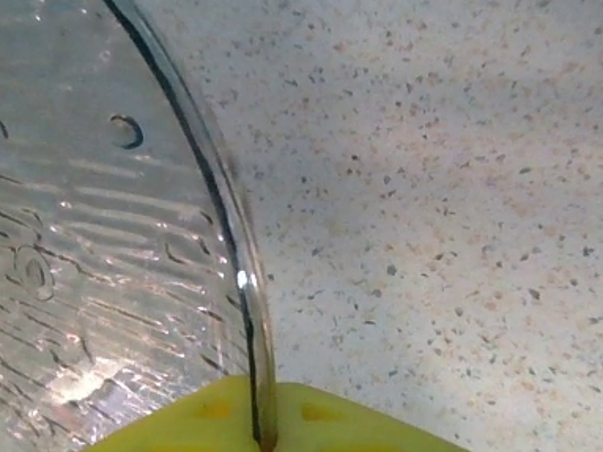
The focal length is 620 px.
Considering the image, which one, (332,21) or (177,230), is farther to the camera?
(332,21)

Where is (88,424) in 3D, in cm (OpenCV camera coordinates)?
(-4.8, 4.5, 13.9)

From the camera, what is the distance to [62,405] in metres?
0.142

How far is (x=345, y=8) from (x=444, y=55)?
0.041m

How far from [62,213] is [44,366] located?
3.9cm

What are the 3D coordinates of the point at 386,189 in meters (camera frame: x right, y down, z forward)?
(0.031, -0.014, 0.232)

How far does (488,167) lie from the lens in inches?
8.82

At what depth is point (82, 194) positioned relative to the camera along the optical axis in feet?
0.406

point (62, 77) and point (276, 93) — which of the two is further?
point (276, 93)

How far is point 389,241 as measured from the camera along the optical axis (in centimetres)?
23.3

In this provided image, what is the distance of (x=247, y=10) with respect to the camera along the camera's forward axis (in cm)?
23.6

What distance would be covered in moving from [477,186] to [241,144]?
9.0 centimetres

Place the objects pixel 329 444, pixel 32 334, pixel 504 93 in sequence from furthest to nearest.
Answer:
pixel 504 93
pixel 32 334
pixel 329 444

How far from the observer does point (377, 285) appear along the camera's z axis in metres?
0.235

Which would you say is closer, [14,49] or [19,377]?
[14,49]

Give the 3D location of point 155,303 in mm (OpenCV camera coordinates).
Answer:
(-30, 16, 126)

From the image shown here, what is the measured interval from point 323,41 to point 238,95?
0.128 feet

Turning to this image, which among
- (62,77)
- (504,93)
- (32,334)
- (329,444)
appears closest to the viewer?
(329,444)

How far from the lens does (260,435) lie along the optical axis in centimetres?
7.5

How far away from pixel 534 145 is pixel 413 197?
0.046 m

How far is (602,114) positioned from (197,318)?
16.5 centimetres

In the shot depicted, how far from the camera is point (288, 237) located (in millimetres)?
241

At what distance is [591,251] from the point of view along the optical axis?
22.0 cm
